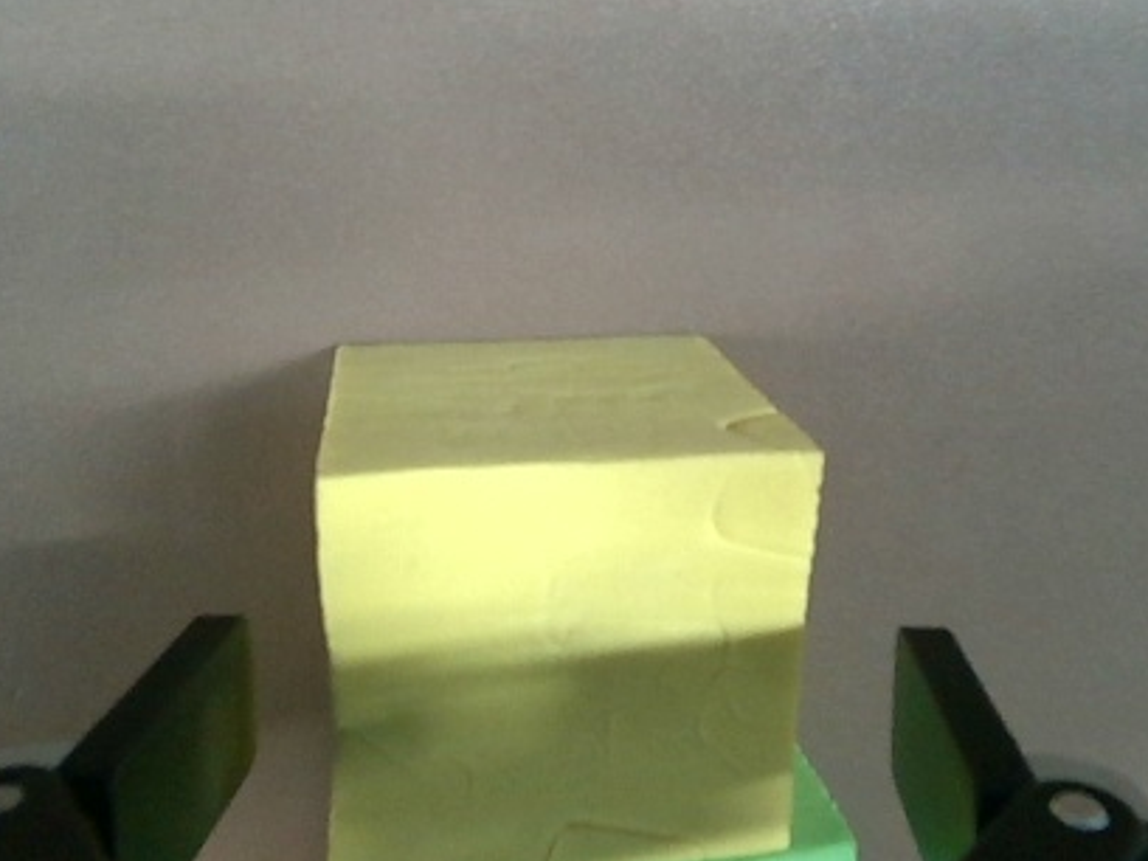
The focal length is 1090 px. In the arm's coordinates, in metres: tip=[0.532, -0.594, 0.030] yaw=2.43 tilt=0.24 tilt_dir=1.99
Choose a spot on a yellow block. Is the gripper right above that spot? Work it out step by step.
Yellow block: pixel (569, 642)
Going straight down, the gripper lands at: (576, 683)
Offset right in the image ≈ -0.004 m
Offset up in the image ≈ 0.023 m
Image right, in the arm's axes = (cos(yaw), sin(yaw)) = (cos(2.43), sin(2.43)) = (-0.757, 0.653)
Image up, in the arm's axes = (-sin(yaw), cos(yaw)) = (-0.653, -0.757)
Move = offset right × image right + offset up × image up = -0.004 × (-0.757, 0.653) + 0.023 × (-0.653, -0.757) = (-0.012, -0.020) m
Target = tip + move = (0.532, -0.594) + (-0.012, -0.020) = (0.520, -0.614) m
Length of the move = √((-0.012)² + (-0.020)²) = 0.023 m
Lined up (within 0.02 m)? 0.023 ≥ 0.02, so no
